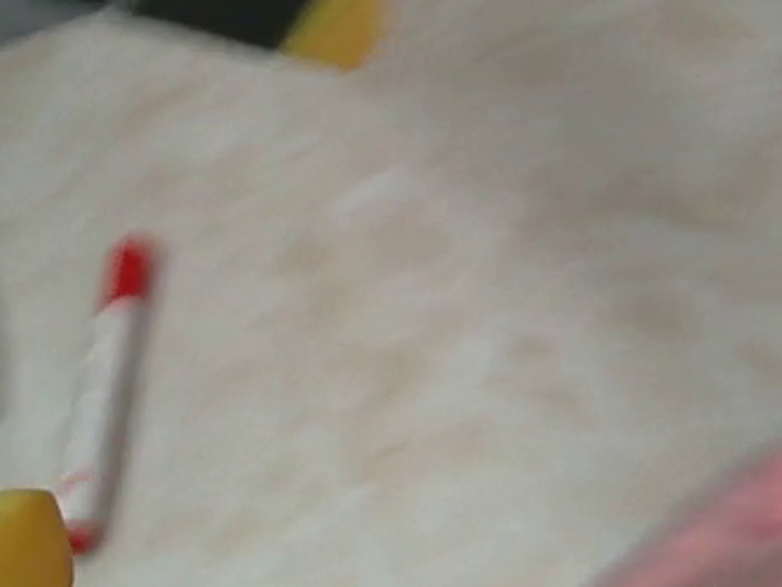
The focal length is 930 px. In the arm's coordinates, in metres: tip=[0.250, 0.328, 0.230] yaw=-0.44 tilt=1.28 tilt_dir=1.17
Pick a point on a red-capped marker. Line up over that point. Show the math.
Red-capped marker: at (95, 437)
Going straight down, the gripper lands: below the image
Error right in the image ≈ -0.181 m
Error up in the image ≈ 0.154 m
Image right, in the arm's axes = (cos(yaw), sin(yaw)) = (cos(-0.44), sin(-0.44)) = (0.905, -0.426)
Image up, in the arm's axes = (-sin(yaw), cos(yaw)) = (0.426, 0.905)
Move = error right × image right + error up × image up = -0.181 × (0.905, -0.426) + 0.154 × (0.426, 0.905) = (-0.098, 0.216) m
Target = tip + move = (0.250, 0.328) + (-0.098, 0.216) = (0.152, 0.544) m
Distance to move = √((-0.098)² + 0.216²) = 0.237 m
Lined up already (within 0.02 m)? 0.237 ≥ 0.02, so no
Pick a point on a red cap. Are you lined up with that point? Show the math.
Red cap: at (130, 264)
Going straight down, the gripper lands: below the image
Error right in the image ≈ -0.185 m
Error up in the image ≈ 0.236 m
Image right, in the arm's axes = (cos(yaw), sin(yaw)) = (cos(-0.44), sin(-0.44)) = (0.905, -0.426)
Image up, in the arm's axes = (-sin(yaw), cos(yaw)) = (0.426, 0.905)
Move = error right × image right + error up × image up = -0.185 × (0.905, -0.426) + 0.236 × (0.426, 0.905) = (-0.067, 0.292) m
Target = tip + move = (0.250, 0.328) + (-0.067, 0.292) = (0.183, 0.620) m
Distance to move = √((-0.067)² + 0.292²) = 0.300 m
Lined up (within 0.02 m)? 0.300 ≥ 0.02, so no
